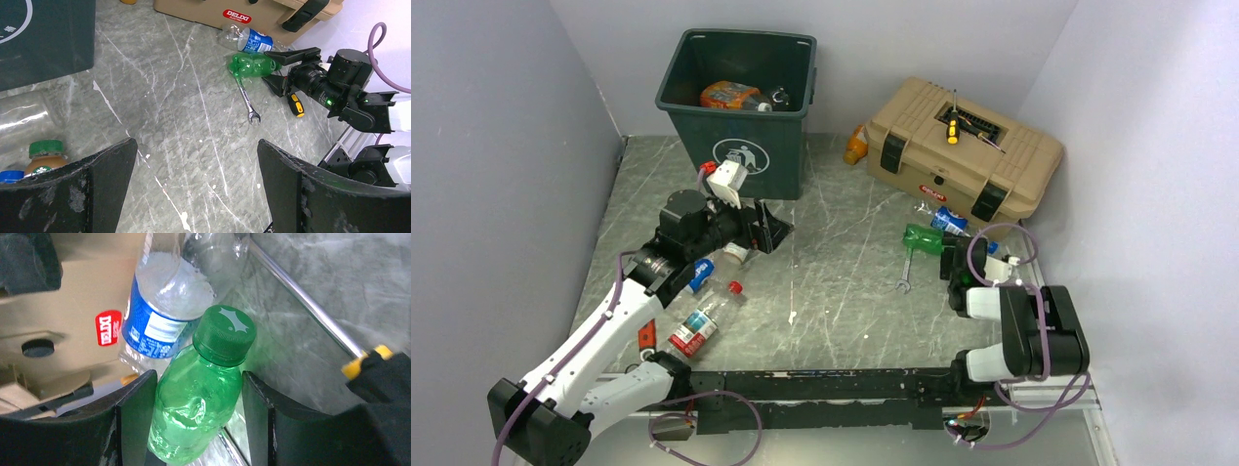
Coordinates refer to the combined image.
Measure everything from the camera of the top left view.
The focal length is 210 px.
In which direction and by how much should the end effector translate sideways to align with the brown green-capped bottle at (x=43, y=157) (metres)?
0.216 m left.
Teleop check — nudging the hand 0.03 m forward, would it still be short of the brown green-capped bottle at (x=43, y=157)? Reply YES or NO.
YES.
